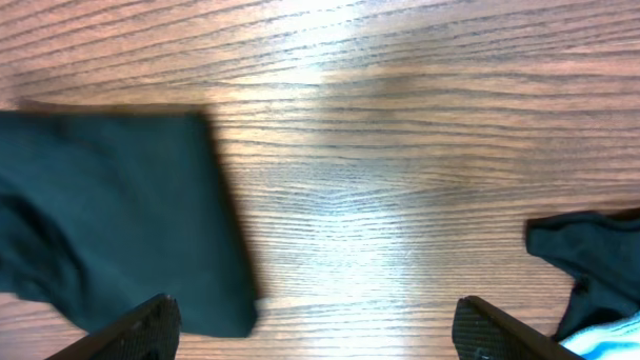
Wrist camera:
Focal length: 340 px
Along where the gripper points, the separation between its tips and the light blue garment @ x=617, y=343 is 9 cm.
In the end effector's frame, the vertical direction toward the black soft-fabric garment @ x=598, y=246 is down.
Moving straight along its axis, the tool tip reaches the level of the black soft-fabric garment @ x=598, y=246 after 9 cm.
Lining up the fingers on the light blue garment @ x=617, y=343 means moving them 20 cm to the right and 11 cm down.
